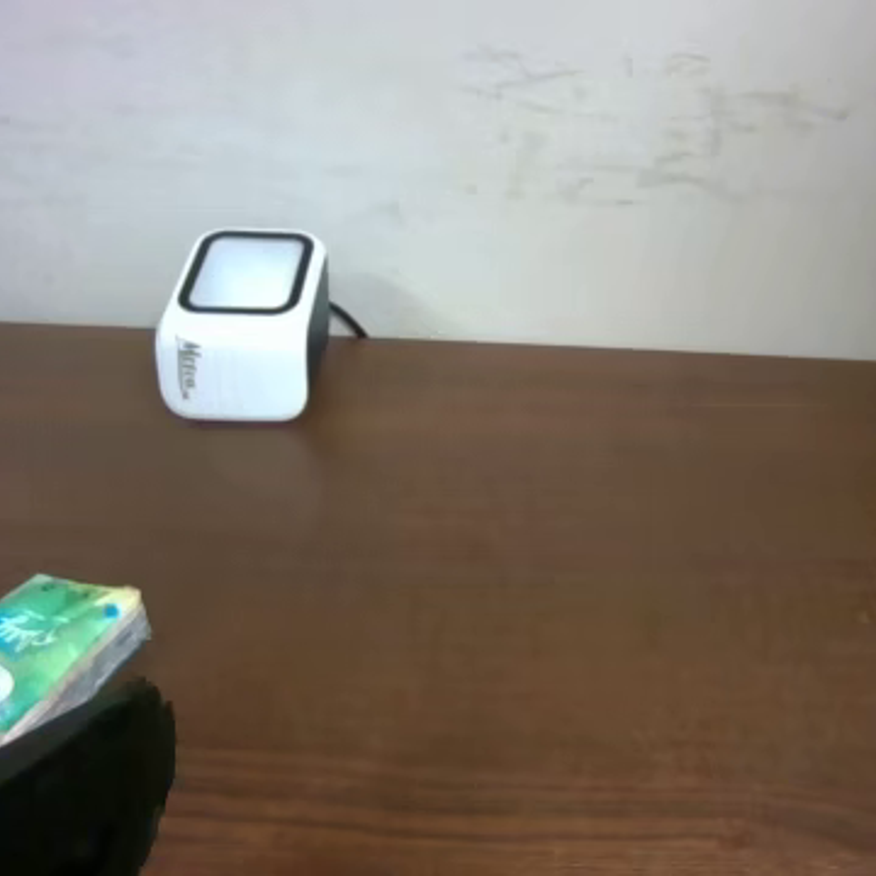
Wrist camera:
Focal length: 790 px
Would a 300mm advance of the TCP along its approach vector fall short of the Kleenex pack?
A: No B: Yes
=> A
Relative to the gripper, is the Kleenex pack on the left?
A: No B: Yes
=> B
